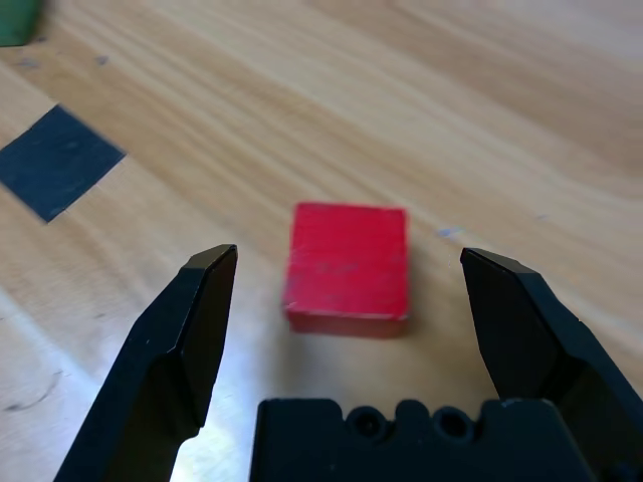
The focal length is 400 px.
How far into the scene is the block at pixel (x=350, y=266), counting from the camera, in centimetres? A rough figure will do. 13 cm
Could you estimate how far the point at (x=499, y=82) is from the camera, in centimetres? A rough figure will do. 19 cm
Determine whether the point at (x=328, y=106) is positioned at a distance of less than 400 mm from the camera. Yes
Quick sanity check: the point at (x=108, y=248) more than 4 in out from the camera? Yes
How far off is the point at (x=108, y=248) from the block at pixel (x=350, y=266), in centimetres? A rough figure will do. 11 cm
